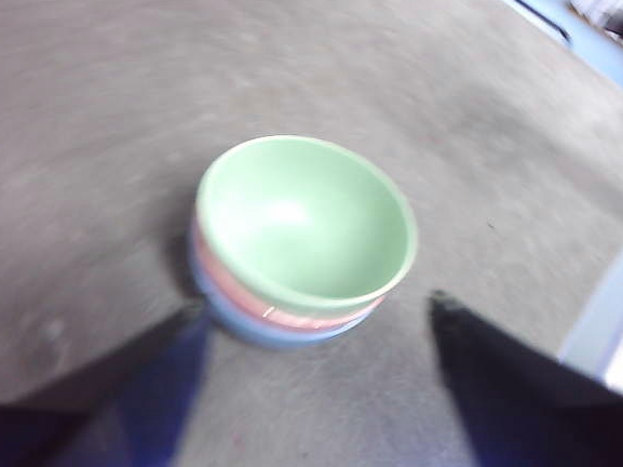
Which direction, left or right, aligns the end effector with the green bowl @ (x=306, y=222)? left
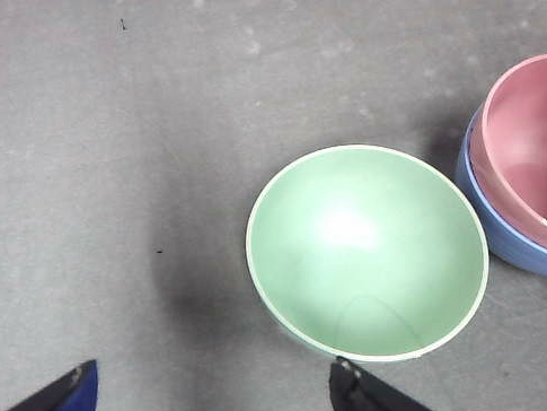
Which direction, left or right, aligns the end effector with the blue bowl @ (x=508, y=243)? right
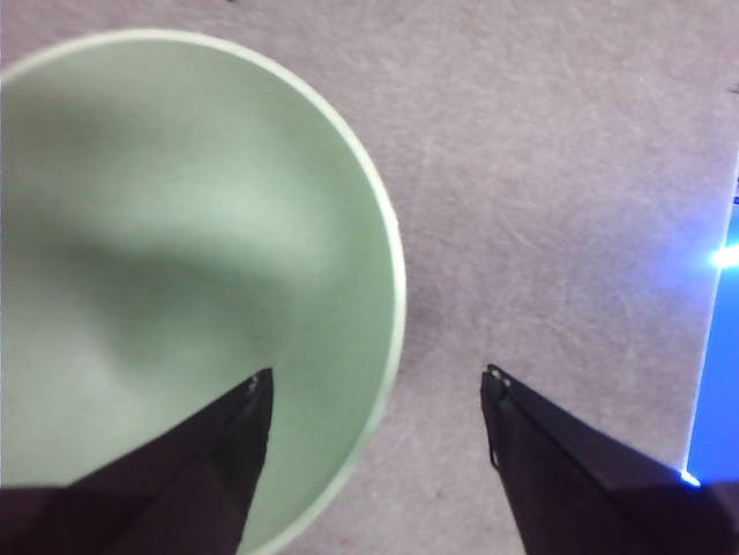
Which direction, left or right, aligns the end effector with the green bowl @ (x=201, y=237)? left
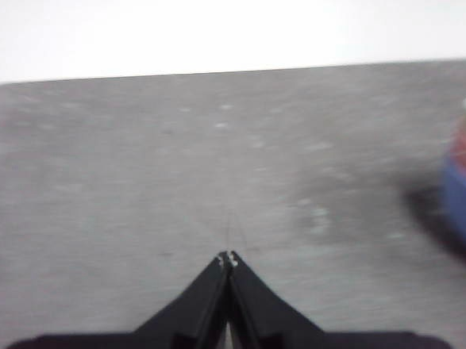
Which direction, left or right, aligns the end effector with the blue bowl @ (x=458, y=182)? right
